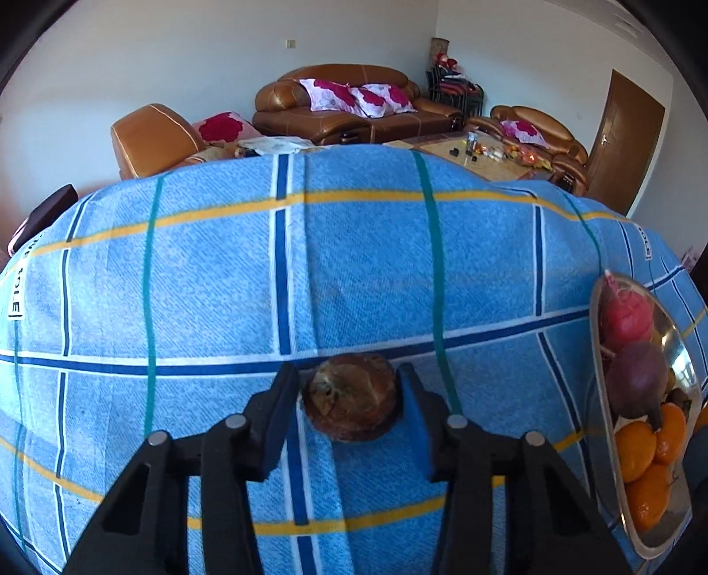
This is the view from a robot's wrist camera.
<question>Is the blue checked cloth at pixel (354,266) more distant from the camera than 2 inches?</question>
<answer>yes</answer>
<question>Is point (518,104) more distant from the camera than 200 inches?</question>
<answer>no</answer>
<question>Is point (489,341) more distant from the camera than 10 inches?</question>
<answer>no</answer>
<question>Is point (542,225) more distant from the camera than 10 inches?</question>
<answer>no</answer>
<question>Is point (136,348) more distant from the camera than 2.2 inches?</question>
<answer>yes</answer>
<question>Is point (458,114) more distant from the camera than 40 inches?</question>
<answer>yes</answer>
